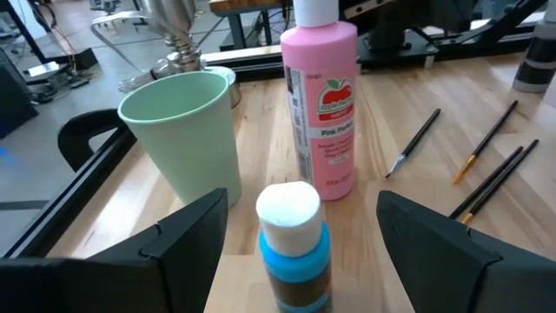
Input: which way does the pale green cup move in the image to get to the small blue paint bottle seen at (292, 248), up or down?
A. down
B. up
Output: A
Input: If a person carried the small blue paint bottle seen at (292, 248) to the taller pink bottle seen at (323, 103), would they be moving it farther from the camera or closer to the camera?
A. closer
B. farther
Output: B
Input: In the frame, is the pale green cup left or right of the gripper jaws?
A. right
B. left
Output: B
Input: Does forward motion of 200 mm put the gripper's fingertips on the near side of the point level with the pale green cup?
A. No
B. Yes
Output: A
